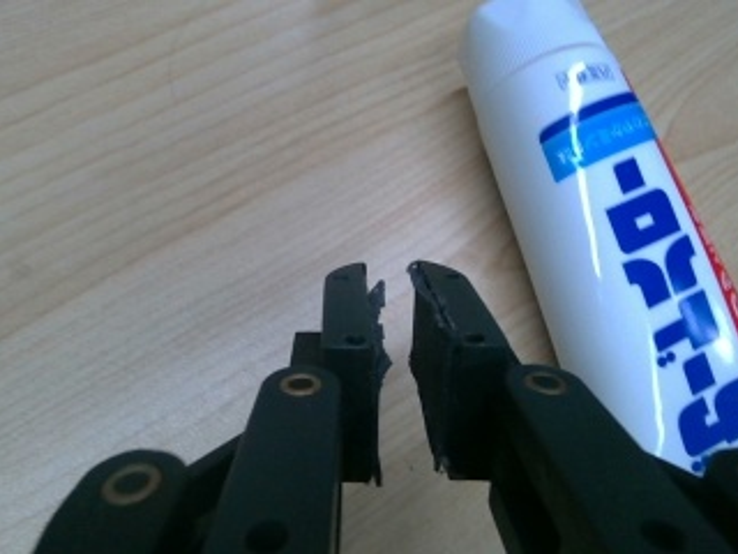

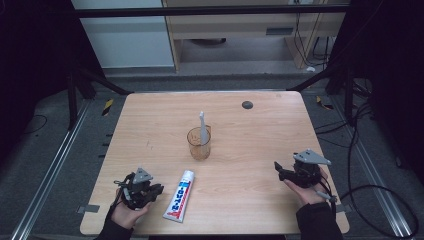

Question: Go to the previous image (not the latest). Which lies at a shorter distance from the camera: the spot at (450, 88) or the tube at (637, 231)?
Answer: The tube at (637, 231)

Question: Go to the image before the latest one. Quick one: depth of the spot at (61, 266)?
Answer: Roughly 5.3 inches

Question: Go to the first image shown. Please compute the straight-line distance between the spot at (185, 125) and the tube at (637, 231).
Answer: Roughly 5.2 inches

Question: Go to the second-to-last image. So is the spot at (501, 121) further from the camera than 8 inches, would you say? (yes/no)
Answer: No

